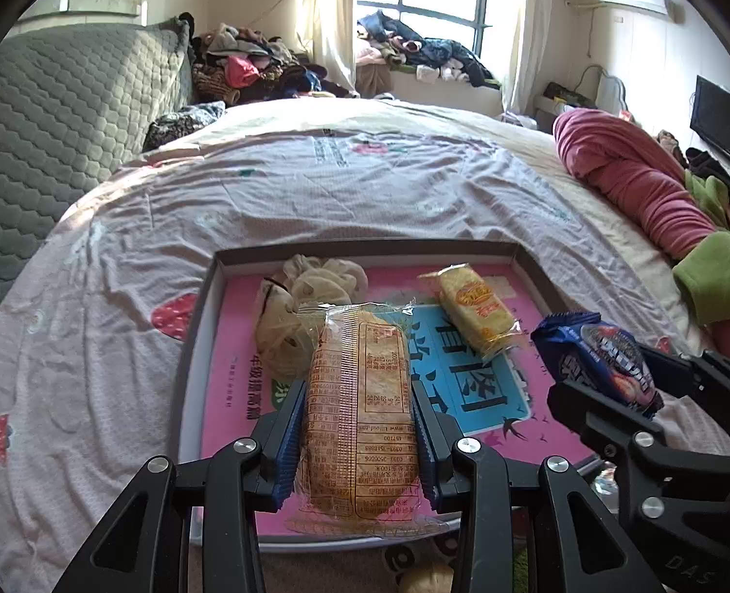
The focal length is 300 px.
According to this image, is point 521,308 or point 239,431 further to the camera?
point 521,308

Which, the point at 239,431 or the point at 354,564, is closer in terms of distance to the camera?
the point at 354,564

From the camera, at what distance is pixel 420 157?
1.706 feet

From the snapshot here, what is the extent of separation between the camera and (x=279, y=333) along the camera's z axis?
189 mm

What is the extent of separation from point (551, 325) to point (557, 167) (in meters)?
0.868

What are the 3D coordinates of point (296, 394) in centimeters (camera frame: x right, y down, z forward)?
(-2.5, 3.5, 10.2)

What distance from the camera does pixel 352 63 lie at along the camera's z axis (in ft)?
5.753

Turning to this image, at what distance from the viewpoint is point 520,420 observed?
0.181 m

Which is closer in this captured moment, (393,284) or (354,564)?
(354,564)

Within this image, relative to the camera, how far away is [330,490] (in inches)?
3.05

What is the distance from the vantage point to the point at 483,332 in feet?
0.682

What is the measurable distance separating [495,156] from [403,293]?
536mm

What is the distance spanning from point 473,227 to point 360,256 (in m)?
0.160

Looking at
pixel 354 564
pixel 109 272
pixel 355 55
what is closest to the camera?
pixel 354 564

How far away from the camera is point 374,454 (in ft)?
0.281

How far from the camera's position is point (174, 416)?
143 millimetres

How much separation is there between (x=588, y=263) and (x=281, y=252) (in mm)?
379

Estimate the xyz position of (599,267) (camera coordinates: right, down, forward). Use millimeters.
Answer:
(330, -46, 328)

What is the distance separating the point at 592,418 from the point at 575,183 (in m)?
0.812

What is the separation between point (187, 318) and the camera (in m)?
0.228

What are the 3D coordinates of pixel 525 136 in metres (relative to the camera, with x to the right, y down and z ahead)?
(0.668, -0.677, 0.999)

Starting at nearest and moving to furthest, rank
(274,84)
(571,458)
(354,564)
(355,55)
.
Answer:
(354,564)
(571,458)
(274,84)
(355,55)

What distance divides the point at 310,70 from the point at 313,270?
1.968 m
